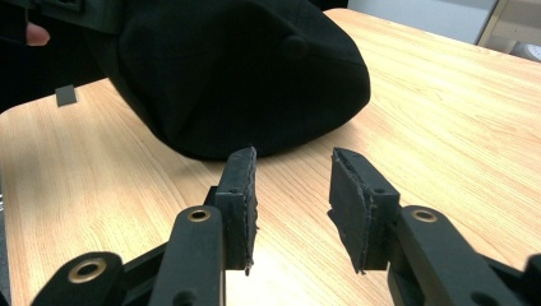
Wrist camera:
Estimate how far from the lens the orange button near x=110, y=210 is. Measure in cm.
The camera can't see the orange button from here.
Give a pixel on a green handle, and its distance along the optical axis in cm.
I don't see the green handle anywhere in the frame.
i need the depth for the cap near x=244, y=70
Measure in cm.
about 21.0 centimetres
